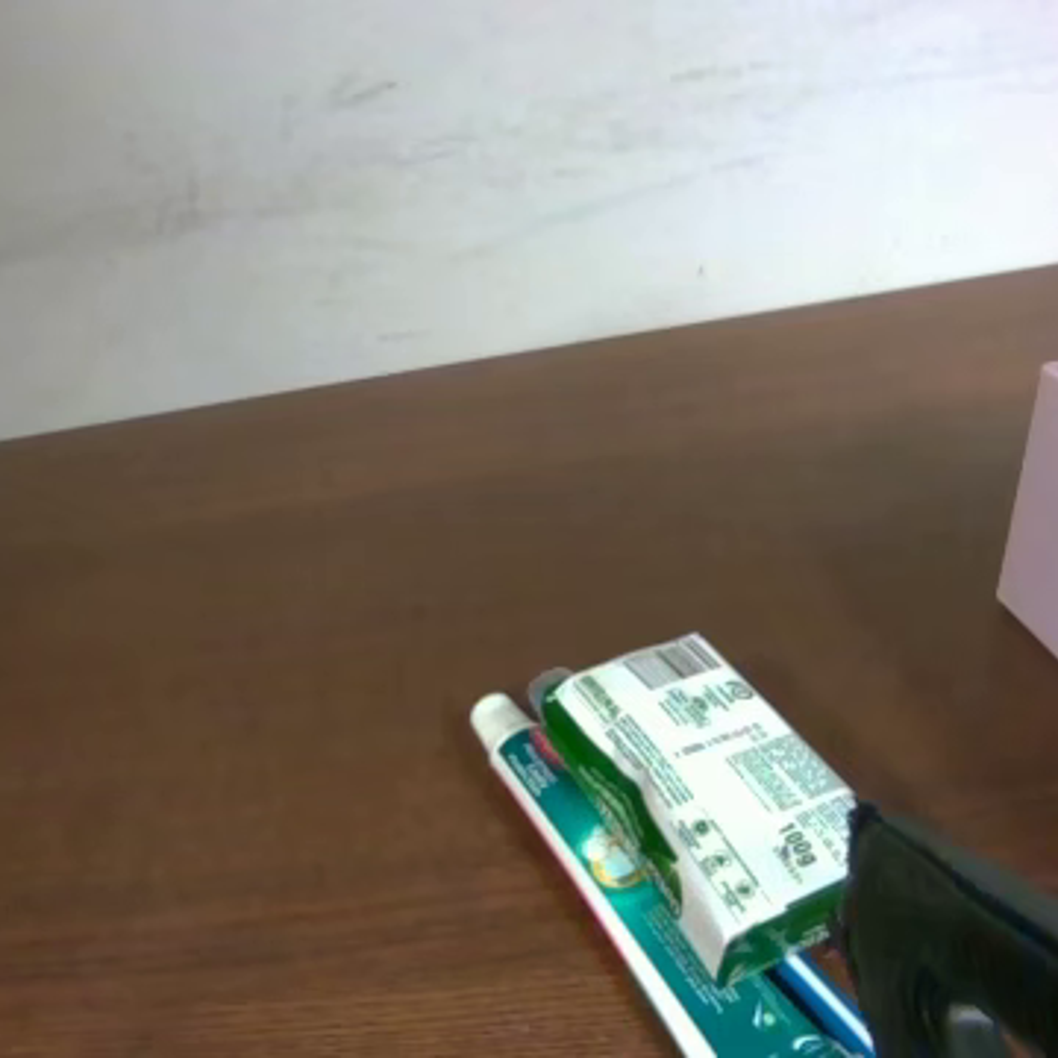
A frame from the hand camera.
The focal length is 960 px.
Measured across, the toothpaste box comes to 5.4 centimeters.
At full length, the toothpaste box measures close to 8.6 centimeters.
